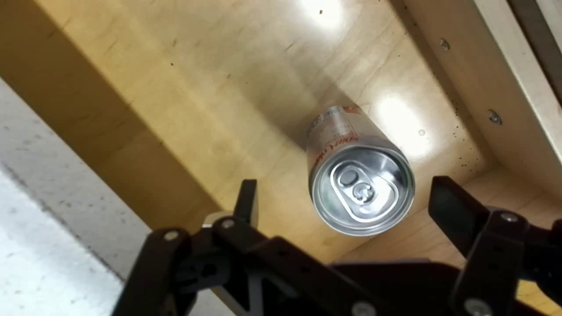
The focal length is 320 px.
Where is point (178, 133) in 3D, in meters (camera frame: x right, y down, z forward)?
(-0.091, -0.021, 0.277)

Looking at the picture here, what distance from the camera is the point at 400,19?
238 millimetres

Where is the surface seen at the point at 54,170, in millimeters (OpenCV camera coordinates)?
(-93, 5, 132)

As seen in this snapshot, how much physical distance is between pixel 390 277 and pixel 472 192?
209mm

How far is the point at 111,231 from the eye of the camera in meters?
0.138

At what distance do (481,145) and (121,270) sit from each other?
0.268 m

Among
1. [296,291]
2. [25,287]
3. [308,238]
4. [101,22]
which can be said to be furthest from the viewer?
[308,238]

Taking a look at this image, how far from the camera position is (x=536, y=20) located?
155 mm

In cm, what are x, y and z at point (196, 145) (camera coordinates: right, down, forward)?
(-7.6, -1.1, 28.0)

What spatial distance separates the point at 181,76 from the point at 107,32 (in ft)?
0.214

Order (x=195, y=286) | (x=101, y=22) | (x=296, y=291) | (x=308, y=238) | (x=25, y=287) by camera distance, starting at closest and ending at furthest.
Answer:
(x=296, y=291) → (x=195, y=286) → (x=25, y=287) → (x=101, y=22) → (x=308, y=238)

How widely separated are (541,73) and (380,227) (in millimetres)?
116

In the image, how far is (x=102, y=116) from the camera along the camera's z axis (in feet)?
0.902

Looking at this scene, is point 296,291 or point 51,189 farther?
point 51,189

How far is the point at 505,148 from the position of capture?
9.42 inches

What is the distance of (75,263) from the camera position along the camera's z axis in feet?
0.446

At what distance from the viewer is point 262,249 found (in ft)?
0.308

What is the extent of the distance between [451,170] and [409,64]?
0.315 ft

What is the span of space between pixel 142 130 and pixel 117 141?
0.025m

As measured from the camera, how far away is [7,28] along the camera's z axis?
0.831ft

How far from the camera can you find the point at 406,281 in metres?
0.090

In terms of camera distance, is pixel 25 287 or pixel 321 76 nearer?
pixel 25 287

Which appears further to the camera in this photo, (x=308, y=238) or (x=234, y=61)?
(x=308, y=238)
